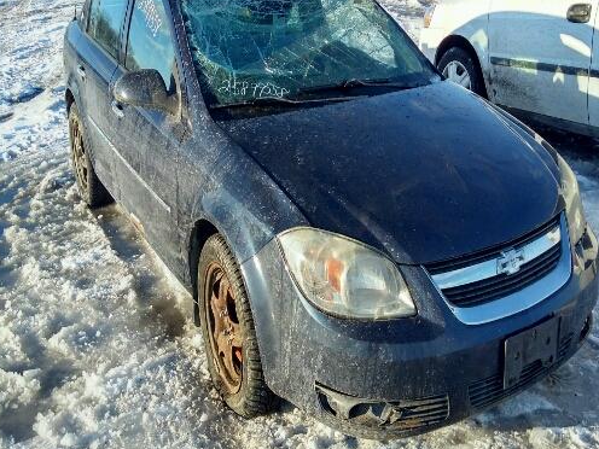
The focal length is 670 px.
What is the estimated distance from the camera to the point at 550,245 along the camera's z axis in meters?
2.55

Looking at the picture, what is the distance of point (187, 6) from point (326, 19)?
74 centimetres

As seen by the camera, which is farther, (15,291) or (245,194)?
(15,291)

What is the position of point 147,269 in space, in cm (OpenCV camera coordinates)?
(-93, 28, 412)

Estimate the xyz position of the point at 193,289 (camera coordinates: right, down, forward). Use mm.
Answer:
(-486, 297, 3096)

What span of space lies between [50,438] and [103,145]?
6.42 feet

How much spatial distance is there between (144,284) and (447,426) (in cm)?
209

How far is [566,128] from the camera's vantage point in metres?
5.00

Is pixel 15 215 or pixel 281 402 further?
pixel 15 215

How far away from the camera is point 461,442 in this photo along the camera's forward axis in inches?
105

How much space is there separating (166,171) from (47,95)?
5624 mm

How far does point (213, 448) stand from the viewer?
2.70 m

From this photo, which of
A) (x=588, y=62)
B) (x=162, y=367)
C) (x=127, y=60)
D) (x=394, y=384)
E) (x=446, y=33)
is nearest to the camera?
(x=394, y=384)

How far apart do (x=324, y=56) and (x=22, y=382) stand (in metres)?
2.13

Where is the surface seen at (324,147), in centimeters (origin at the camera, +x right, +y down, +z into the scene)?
(10, -32, 278)

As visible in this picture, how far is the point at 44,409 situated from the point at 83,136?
2.25 m

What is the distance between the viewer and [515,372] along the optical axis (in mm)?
2360

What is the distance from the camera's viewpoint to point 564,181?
9.35 feet

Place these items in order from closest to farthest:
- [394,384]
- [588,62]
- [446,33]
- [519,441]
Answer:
[394,384] < [519,441] < [588,62] < [446,33]

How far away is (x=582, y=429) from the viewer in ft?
8.85

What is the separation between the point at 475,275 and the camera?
2.33 m

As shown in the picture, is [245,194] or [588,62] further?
[588,62]

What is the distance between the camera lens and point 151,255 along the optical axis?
430cm
